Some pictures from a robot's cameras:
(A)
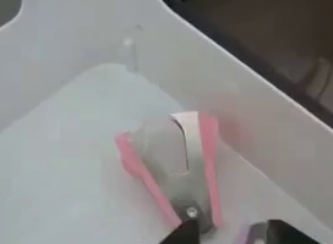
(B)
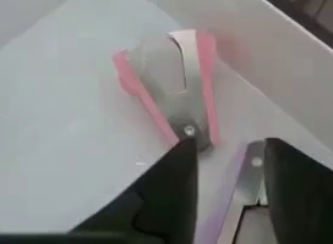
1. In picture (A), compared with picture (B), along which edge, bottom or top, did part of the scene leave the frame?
bottom
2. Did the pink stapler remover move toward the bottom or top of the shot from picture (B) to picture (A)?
bottom
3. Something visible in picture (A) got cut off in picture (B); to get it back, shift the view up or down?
up
